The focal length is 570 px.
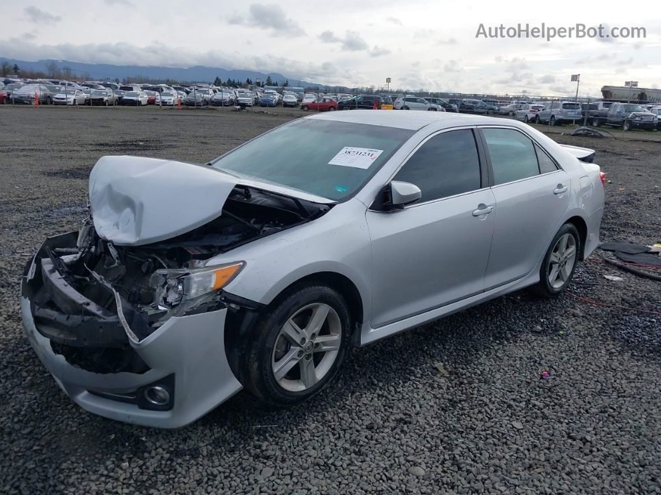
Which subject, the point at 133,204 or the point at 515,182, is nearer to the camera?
the point at 133,204

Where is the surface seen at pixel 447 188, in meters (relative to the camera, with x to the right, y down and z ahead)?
(0.82, -0.41, 3.97)

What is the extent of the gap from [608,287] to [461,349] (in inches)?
89.8

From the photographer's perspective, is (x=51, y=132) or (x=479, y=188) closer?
(x=479, y=188)

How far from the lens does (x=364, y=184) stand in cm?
357

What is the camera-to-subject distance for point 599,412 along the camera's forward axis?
11.1 ft

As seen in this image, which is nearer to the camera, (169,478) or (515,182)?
(169,478)

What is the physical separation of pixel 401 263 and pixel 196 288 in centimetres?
135

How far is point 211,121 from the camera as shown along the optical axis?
28442mm

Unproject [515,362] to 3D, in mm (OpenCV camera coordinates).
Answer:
(1298, 807, 3969)

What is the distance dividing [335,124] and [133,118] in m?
26.1

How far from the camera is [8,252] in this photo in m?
5.87

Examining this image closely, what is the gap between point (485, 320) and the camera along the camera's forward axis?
4.68 meters

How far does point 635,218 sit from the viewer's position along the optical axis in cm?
865

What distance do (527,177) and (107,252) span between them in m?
3.23

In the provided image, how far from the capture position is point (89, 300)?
2907 millimetres

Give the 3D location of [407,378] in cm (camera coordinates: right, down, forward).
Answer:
(50, 85, 369)

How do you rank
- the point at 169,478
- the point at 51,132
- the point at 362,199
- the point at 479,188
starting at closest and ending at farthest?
the point at 169,478 < the point at 362,199 < the point at 479,188 < the point at 51,132

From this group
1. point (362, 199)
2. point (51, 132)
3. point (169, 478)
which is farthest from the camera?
point (51, 132)

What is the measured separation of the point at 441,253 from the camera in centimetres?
379

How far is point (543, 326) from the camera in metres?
4.60

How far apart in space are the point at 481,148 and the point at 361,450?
250 cm

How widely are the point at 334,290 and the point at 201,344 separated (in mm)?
850
